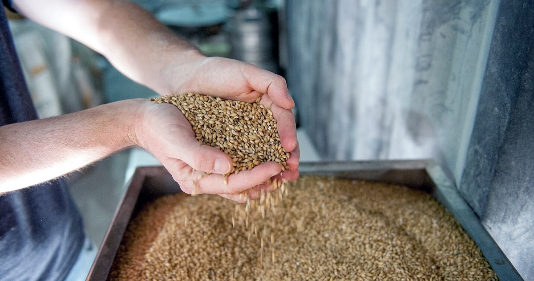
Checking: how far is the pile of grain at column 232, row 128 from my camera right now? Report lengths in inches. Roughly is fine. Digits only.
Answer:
20
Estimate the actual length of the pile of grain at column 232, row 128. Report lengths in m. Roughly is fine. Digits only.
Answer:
0.16
